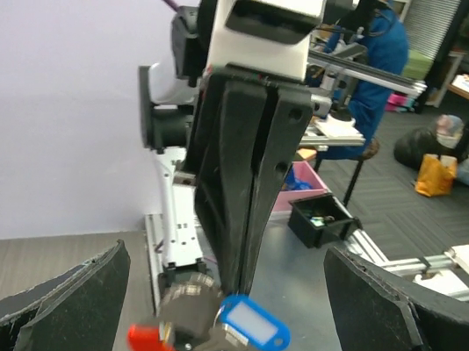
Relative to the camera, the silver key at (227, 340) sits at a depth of 20.3 cm.
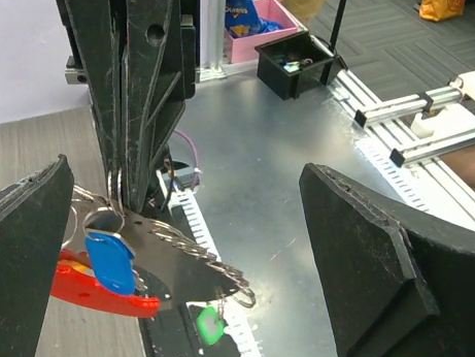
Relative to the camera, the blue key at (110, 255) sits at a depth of 18.5 cm.
